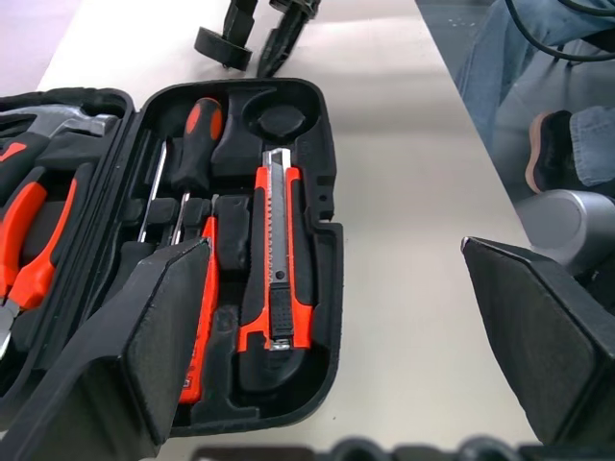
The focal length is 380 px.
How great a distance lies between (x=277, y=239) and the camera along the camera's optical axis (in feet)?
0.718

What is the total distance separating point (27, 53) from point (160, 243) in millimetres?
313

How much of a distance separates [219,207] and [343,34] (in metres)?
0.248

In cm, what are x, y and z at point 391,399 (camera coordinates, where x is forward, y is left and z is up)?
(19.4, -4.3, -8.5)

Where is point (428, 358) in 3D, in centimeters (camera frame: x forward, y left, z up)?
(20.3, -6.4, -6.7)

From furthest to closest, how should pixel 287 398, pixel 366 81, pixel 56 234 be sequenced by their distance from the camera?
pixel 366 81
pixel 56 234
pixel 287 398

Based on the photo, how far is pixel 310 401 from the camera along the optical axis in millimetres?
173

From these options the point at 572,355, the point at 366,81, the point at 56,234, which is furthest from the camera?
the point at 366,81

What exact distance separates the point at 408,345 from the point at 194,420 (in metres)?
0.115

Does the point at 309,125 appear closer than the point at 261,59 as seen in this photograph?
Yes

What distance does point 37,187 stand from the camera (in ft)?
0.829

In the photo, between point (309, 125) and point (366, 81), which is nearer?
point (309, 125)

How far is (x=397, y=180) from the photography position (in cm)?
27.3

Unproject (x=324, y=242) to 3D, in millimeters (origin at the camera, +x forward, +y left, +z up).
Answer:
(215, -9, -5)

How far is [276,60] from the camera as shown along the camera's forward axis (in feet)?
1.099

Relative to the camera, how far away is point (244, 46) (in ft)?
1.129

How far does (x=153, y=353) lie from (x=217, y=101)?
0.264 meters

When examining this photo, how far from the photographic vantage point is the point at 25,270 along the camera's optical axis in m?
0.212

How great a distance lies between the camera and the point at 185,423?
0.560 feet

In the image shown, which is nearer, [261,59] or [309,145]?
[309,145]

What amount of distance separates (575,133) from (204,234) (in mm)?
1000

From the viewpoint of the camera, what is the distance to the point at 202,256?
3.84 inches

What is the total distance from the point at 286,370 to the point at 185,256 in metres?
0.116
